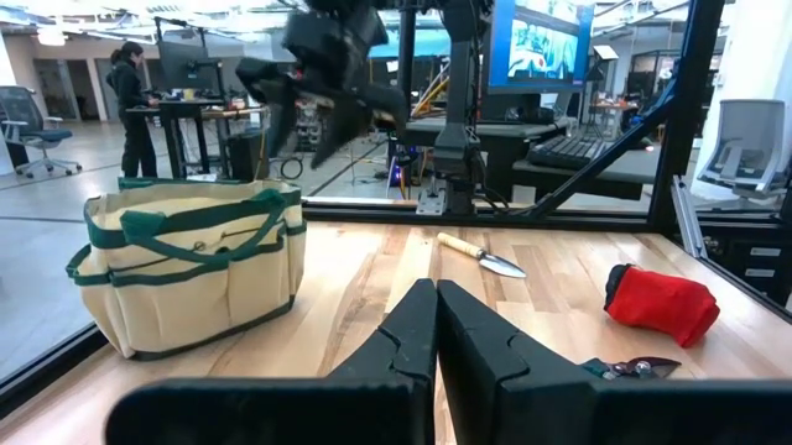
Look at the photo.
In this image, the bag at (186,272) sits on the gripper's left.
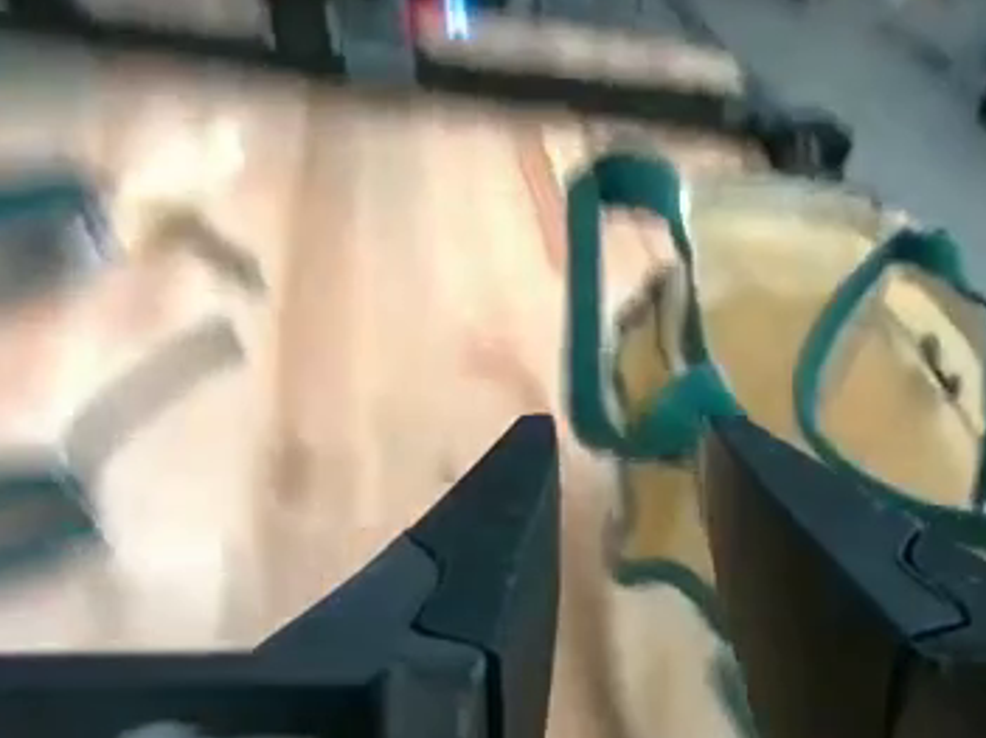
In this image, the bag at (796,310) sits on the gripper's right.
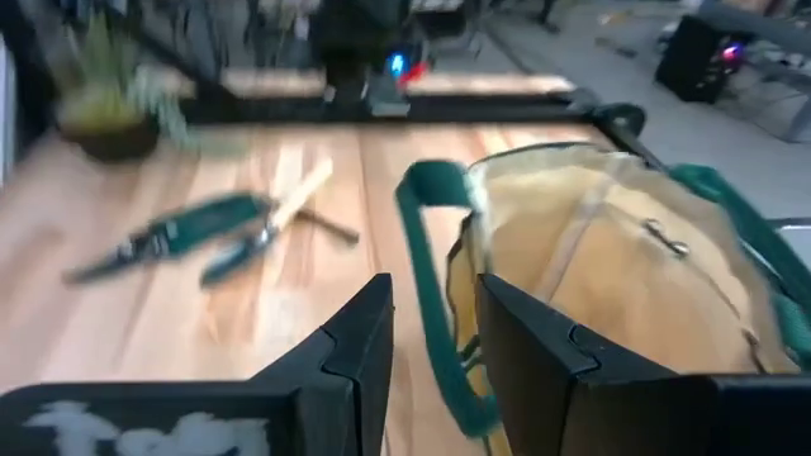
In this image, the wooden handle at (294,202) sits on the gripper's left.
